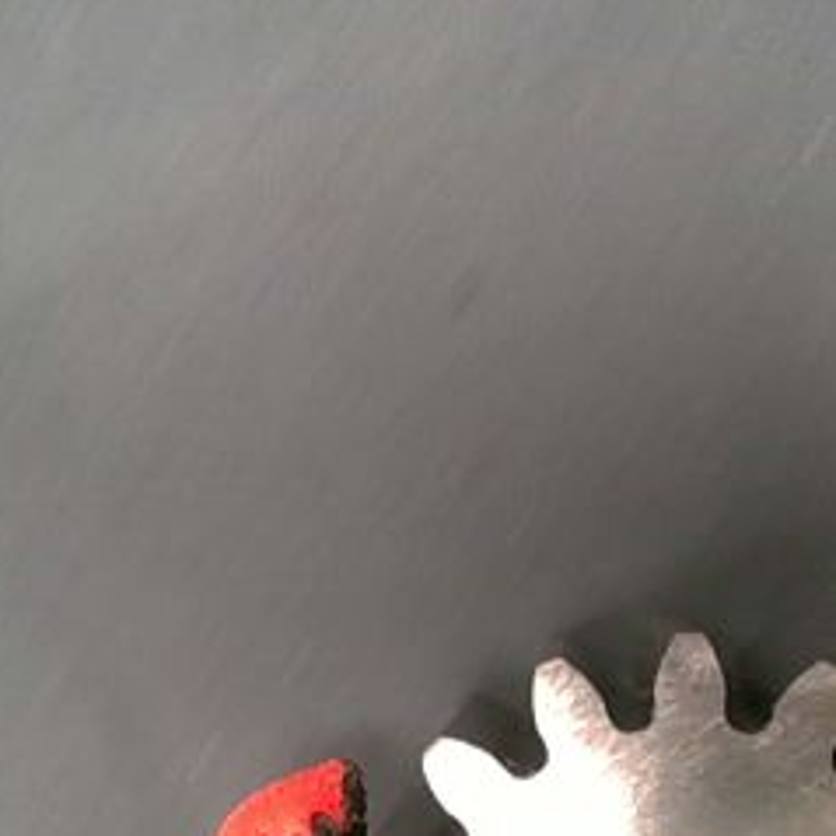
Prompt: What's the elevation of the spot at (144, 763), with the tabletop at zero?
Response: It's 0.0 in up.

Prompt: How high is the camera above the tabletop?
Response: The camera is at 4.2 in.

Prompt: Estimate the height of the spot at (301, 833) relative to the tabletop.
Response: It's 0.8 in up.

